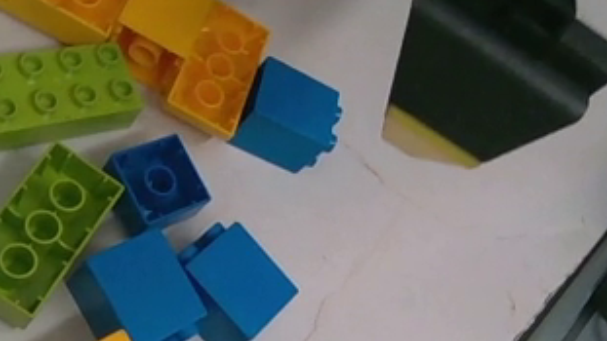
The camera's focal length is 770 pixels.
Is it wrong to say that the small blue brick near x=293, y=113 sits right of the long green lego near x=38, y=236 from the camera's point of view?
no
After mirroring the image left-to-right, would the long green lego near x=38, y=236 sit to the left or right of the small blue brick near x=293, y=113?
right
In pixel coordinates with the origin at the top-left and y increasing downward, which has the larger y value: the small blue brick near x=293, y=113 or the long green lego near x=38, y=236?
the long green lego
